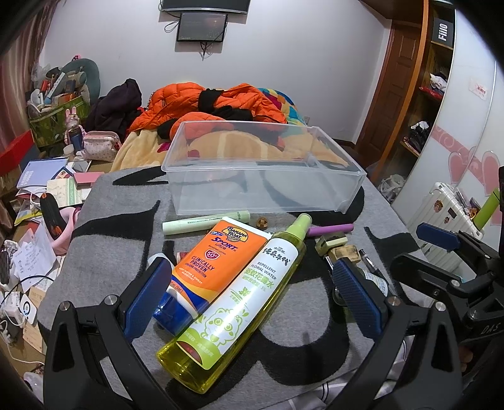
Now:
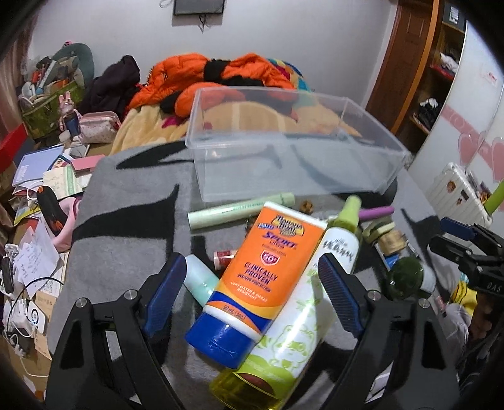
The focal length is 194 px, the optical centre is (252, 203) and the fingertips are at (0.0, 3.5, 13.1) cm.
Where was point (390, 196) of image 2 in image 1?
[353, 216]
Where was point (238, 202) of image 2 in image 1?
[203, 216]
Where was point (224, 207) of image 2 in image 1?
[191, 219]
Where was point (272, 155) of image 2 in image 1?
[241, 180]
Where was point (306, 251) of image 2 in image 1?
[246, 254]
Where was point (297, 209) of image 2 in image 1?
[252, 224]
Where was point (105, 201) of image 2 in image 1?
[101, 210]
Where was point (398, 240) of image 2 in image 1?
[350, 253]
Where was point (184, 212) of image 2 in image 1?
[161, 222]
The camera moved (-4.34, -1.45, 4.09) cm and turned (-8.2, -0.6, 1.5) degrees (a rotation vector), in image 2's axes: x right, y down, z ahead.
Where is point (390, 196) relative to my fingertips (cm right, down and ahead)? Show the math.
Same point in image 1: (353, 216)
Lens distortion: too large to triangulate
Depth ≈ 24.4 cm
Right of the camera ≈ 21.3 cm
Down from the camera ≈ -1.1 cm
From the fingertips = (right, down, depth) - fingertips = (21.3, -1.1, 24.4) - (0.0, 3.5, 13.1) = (21.3, -4.6, 11.3) cm
Between the fingers? no
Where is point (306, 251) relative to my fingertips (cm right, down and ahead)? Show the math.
Same point in image 1: (246, 254)
Lens distortion: small
With the camera's turn undone = (246, 254) rotated by (8.2, 0.6, -1.5) degrees = (249, 225)
Parallax in x = 249 - 306 = -57 px
Pixels from centre = 249 - 252 = -3 px
Depth = (focal length × move right - pixels from centre × move ahead) / parallax = (194 × (-4.34) - (-3) × 4.09) / (-57) = (-841.96 - (-12.27)) / (-57) = -829.69 / (-57) = 14.6 cm
Right of the camera ≈ 4.3 cm
Down from the camera ≈ 3.7 cm
From the fingertips = (right, down, depth) - fingertips = (4.3, 3.7, 14.6) - (0.0, 3.5, 13.1) = (4.3, 0.2, 1.5) cm
Between the fingers? maybe
